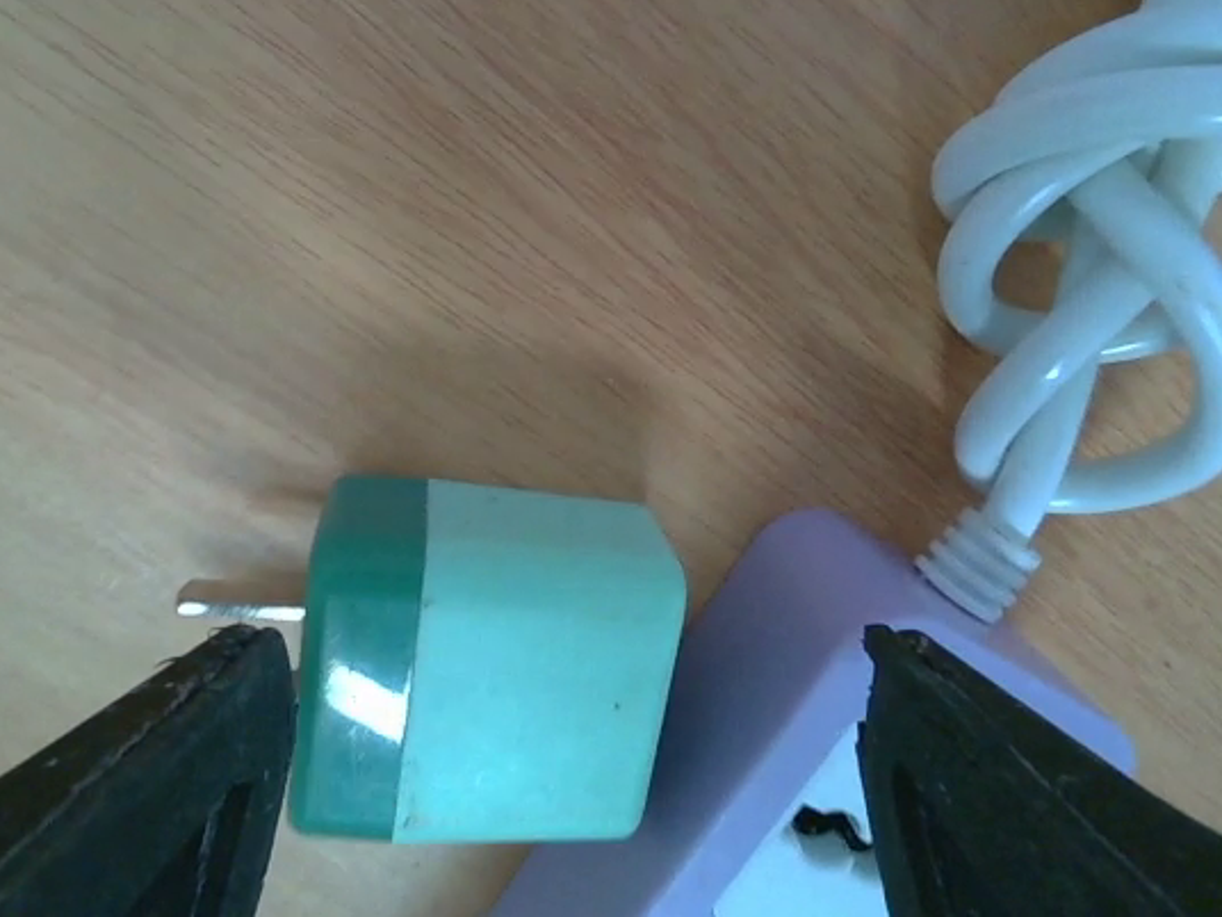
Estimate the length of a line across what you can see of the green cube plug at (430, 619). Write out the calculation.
Real size ~ 4.3 cm
Edge pixels: (415, 842), (440, 480)
Apparent size = sqrt((440 - 415)**2 + (842 - 480)**2) = 363 px
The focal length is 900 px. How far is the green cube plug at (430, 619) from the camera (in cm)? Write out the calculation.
Distance = focal length * real size / apparent size = 900 * 4.3 / 363 = 10.7 cm
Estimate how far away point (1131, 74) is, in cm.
9.4
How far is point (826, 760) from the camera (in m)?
0.107
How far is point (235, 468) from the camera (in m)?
0.121
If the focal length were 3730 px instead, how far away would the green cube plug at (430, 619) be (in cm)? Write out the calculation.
Distance = focal length * real size / apparent size = 3730 * 4.3 / 363 = 44.2 cm
